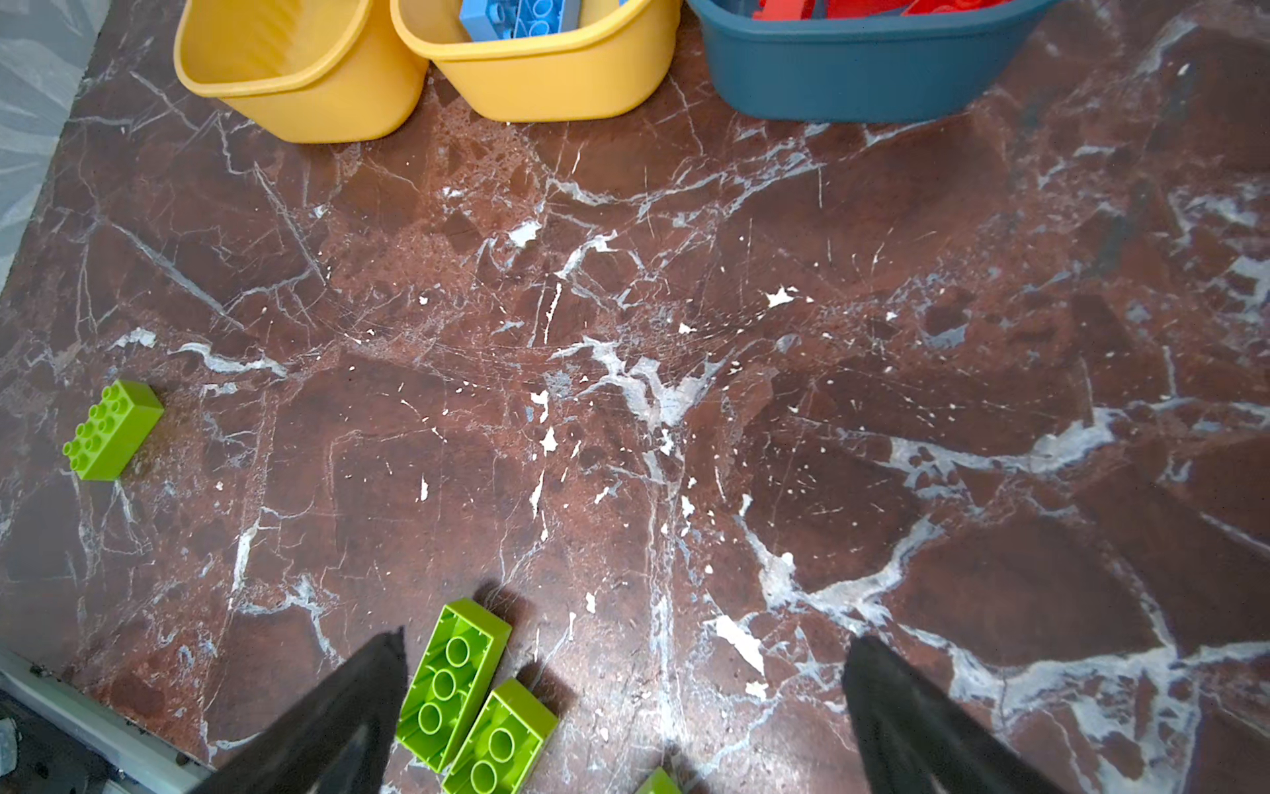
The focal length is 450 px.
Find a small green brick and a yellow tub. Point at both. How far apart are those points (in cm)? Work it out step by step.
Small green brick: at (513, 726), depth ~ 20.9 cm
Yellow tub: at (337, 97), depth ~ 28.1 cm
Difference across the image ~ 34.5 cm
Depth difference = 28.1 - 20.9 = 7.2 cm
Straight-line distance = sqrt(difference across the image**2 + depth difference**2) = sqrt(34.5**2 + 7.2**2) = 35.2 cm
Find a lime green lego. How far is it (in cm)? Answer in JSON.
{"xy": [469, 635], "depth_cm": 22.4}
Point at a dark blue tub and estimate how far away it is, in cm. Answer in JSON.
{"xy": [880, 67], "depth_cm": 19.2}
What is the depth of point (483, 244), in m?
0.287
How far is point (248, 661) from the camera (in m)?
0.278
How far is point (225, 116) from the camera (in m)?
0.383
